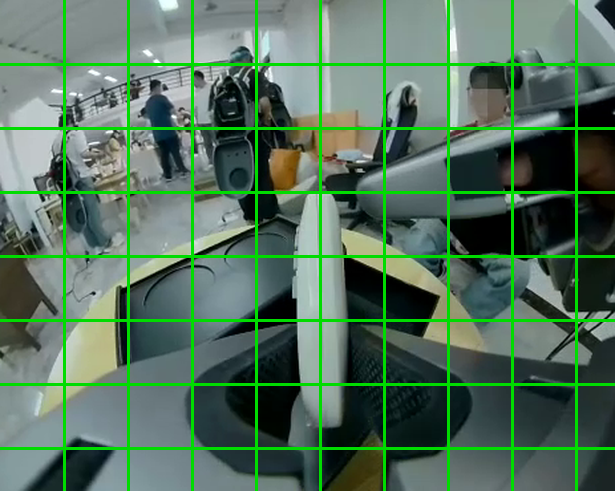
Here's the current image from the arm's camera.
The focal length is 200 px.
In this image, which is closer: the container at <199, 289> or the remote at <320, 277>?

remote

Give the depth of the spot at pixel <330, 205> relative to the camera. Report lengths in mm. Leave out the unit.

103

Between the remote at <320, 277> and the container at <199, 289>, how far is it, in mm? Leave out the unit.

176

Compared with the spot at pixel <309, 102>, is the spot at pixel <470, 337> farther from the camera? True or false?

false

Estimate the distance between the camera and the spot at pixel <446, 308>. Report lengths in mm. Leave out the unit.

235

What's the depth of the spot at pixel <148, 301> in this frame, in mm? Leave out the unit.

189

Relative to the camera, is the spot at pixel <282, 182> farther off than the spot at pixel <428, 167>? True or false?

true

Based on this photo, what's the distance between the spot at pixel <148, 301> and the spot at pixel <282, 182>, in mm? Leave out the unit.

2250

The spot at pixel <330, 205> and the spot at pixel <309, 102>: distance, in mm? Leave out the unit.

3503

